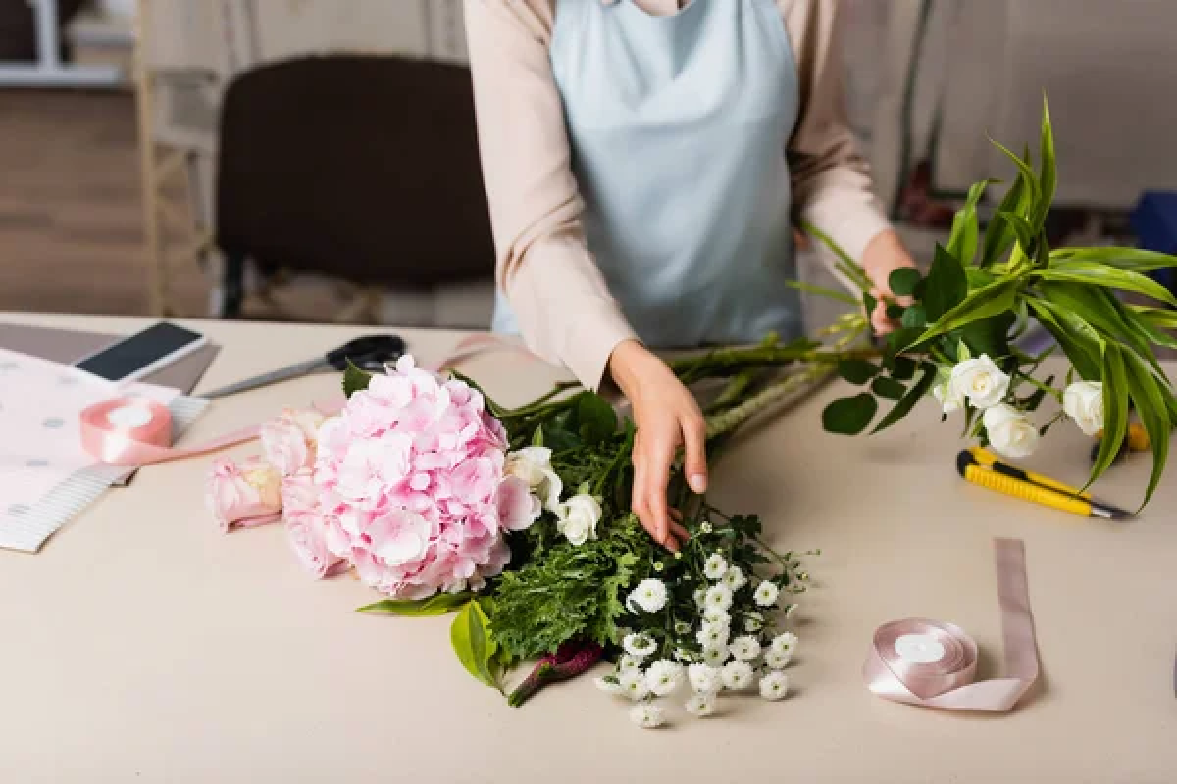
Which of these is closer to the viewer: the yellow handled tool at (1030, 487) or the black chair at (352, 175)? the yellow handled tool
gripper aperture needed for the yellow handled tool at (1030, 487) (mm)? 24 millimetres
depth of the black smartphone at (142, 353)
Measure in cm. 195.2 centimetres
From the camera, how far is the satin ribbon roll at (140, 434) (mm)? 1773 millimetres
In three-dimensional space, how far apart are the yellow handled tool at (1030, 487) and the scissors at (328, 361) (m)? 0.659 metres
